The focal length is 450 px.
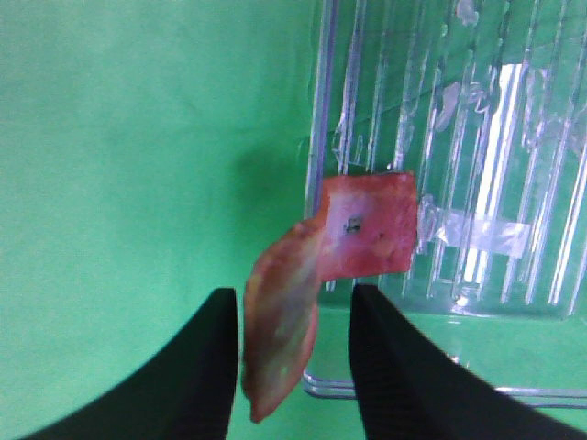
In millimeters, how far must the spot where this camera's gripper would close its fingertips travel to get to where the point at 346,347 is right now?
64

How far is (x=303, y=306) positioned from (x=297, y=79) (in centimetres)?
9.4

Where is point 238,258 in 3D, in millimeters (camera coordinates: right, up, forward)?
(-22, -25, 191)

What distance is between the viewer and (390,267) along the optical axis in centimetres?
18.8

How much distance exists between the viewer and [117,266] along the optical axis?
0.189 m

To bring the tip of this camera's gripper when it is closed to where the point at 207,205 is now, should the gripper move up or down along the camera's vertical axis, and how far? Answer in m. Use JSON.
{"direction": "up", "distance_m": 0.029}

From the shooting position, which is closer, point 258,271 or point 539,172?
point 258,271

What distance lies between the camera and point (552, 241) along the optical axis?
19.4 centimetres

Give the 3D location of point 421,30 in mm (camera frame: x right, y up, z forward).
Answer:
(49, 64, 171)

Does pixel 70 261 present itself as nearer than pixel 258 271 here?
No

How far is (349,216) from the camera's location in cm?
18.4

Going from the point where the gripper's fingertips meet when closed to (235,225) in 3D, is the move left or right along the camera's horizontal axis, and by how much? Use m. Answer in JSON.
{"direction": "left", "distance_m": 0.023}

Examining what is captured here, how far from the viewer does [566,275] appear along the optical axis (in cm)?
19.9

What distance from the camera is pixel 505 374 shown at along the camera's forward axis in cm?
16.8

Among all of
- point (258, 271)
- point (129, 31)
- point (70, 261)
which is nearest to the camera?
point (258, 271)

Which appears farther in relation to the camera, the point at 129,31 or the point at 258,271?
the point at 129,31

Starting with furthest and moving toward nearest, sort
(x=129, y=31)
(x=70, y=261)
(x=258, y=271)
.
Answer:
(x=70, y=261)
(x=129, y=31)
(x=258, y=271)

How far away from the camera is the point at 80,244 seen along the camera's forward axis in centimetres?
18.6

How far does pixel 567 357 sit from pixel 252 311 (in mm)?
150

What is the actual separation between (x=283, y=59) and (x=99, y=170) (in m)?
0.084

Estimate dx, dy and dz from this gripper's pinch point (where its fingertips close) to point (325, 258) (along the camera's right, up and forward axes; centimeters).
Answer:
(1.4, 0.8, 6.4)

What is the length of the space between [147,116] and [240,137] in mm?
37

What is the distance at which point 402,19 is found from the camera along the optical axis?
0.170 m

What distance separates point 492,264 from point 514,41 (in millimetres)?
91

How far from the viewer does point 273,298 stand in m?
0.104

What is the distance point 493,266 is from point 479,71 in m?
0.082

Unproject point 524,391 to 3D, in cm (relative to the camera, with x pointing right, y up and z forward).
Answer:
(8.1, -6.7, 16.0)
